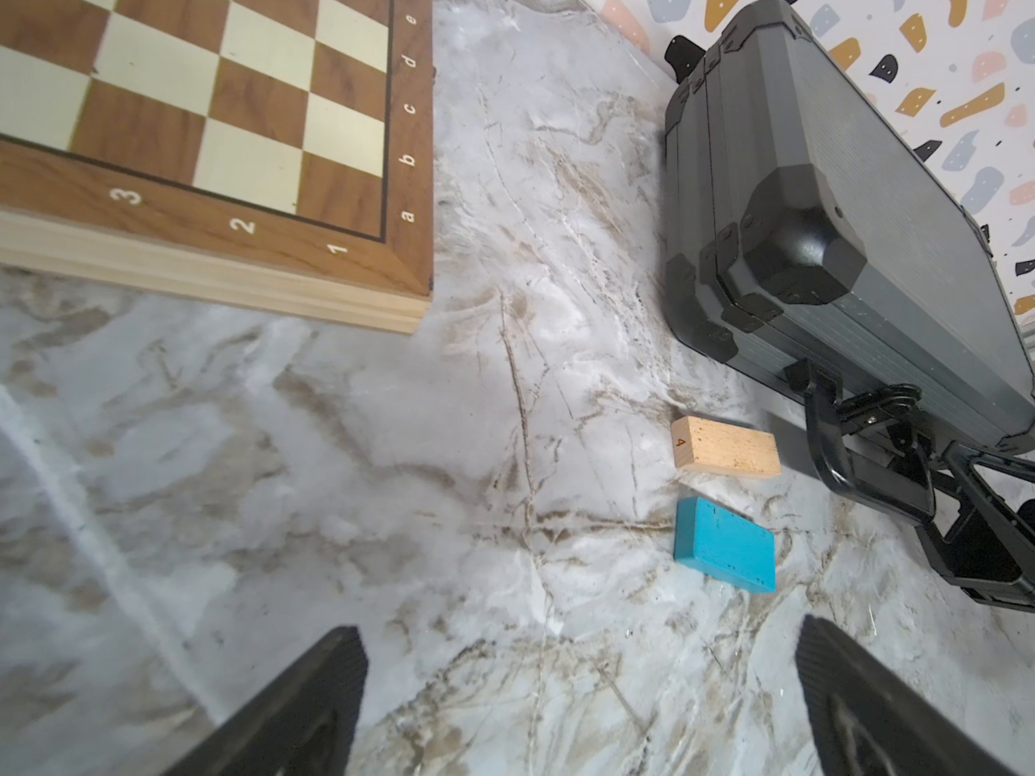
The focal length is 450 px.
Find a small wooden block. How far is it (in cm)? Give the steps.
Pixel: (716, 447)
Endpoints: (723, 474), (729, 424)
Apparent size = √((729 - 723)² + (474 - 424)²) = 50 px
Physical size ≈ 2.7 cm
Distance from the camera = focal length · physical size / apparent size = 450 · 2.7 / 50 = 24.3 cm
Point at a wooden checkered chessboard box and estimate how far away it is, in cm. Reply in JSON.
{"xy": [189, 124], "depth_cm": 13.7}
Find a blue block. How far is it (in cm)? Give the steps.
Pixel: (725, 545)
Endpoints: (713, 577), (740, 517)
Apparent size = √((740 - 713)² + (577 - 517)²) = 66 px
Physical size ≈ 3.3 cm
Distance from the camera = focal length · physical size / apparent size = 450 · 3.3 / 66 = 22.5 cm
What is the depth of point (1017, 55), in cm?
40.1
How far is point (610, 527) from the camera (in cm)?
20.9
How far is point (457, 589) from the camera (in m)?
0.164
